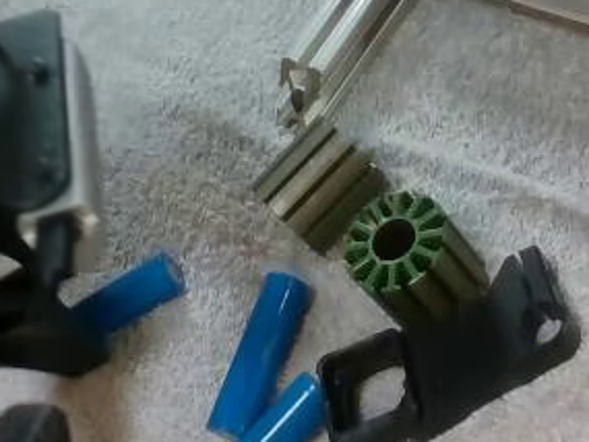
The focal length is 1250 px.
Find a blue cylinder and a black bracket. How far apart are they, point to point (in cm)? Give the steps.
Blue cylinder: pixel (280, 436), depth ~ 45.2 cm
Black bracket: pixel (505, 339), depth ~ 42.9 cm
Gap across the image ~ 8.6 cm
Depth gap = 45.2 - 42.9 = 2.3 cm
Straight-line distance = sqrt(gap across the image**2 + depth gap**2) = sqrt(8.6**2 + 2.3**2) = 8.9 cm
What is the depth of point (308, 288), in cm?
49.7
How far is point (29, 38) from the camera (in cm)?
42.1
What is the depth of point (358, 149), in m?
0.481
